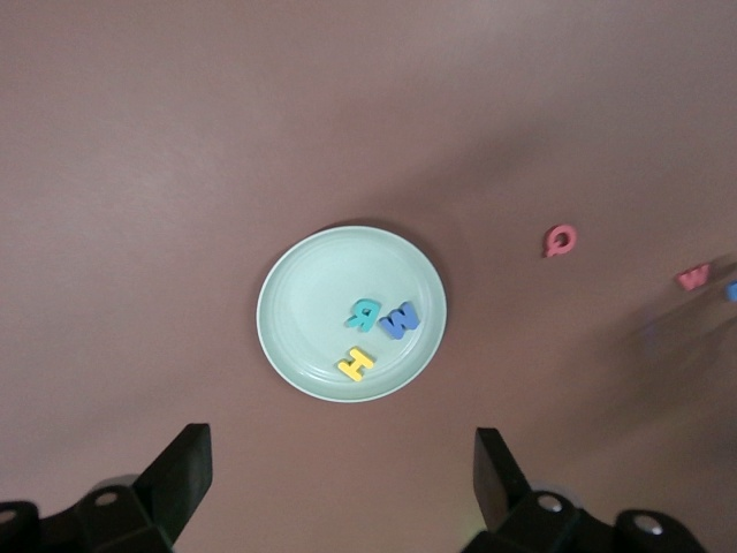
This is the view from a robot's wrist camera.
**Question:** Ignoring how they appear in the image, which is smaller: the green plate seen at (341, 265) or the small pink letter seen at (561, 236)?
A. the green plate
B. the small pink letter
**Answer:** B

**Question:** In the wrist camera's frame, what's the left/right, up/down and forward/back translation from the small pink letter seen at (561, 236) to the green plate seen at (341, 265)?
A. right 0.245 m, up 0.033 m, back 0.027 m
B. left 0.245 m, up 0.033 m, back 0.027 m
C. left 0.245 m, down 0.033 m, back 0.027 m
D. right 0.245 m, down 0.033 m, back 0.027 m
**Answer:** C

